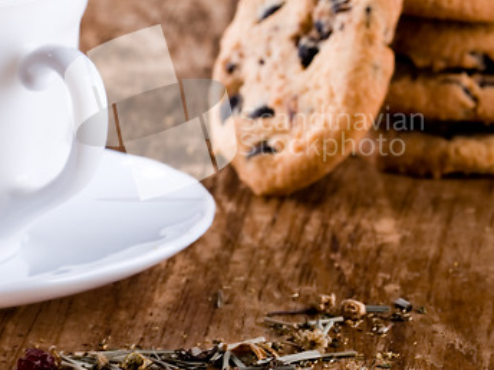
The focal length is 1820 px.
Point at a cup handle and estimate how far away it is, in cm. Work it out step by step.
Pixel: (82, 116)
Edge pixels: (53, 205), (76, 49)
Span in pixels = sqrt((76 - 53)^2 + (205 - 49)^2) = 158 px
Actual span ≈ 3.6 cm
Depth = focal length * actual span / span in pixels = 1820 * 3.6 / 158 = 41.5 cm
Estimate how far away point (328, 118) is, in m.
0.485
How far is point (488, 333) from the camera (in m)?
0.424
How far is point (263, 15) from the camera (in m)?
0.528
